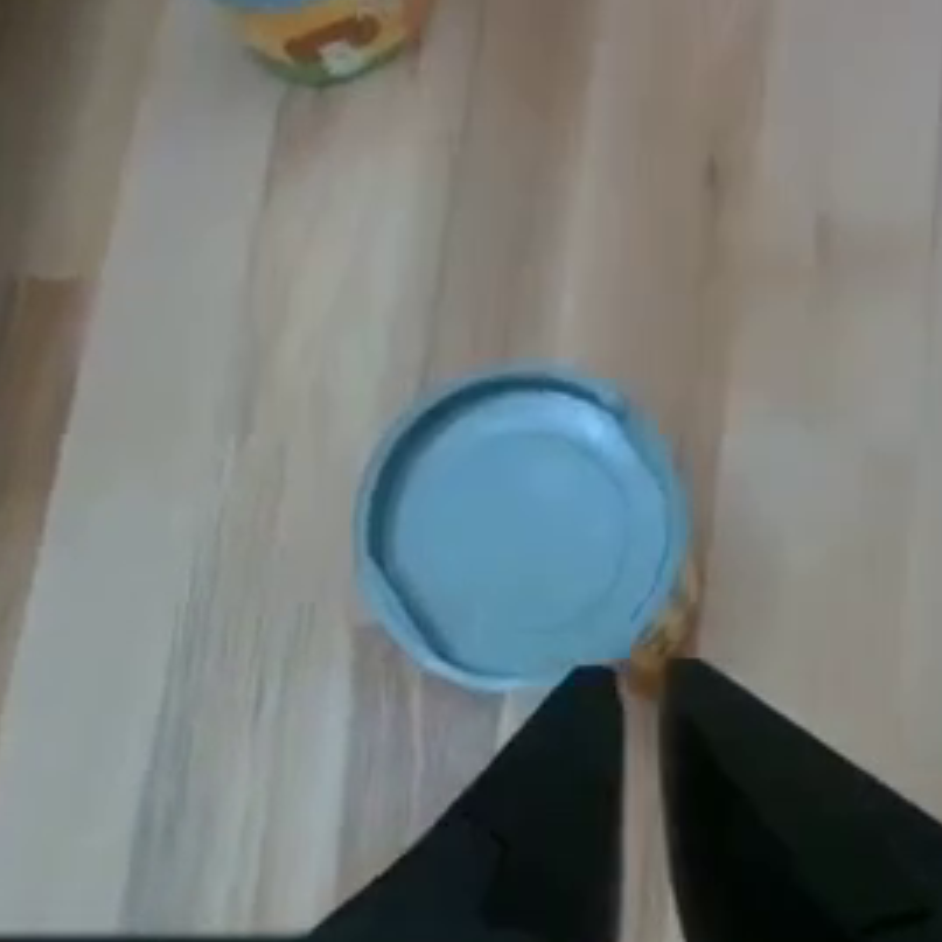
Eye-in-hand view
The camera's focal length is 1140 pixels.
**Question:** width of the can @ (523, 502)?
**Answer:** 6.5cm

**Question:** Camera-to-can @ (523, 502) range?
**Answer:** 22.4cm

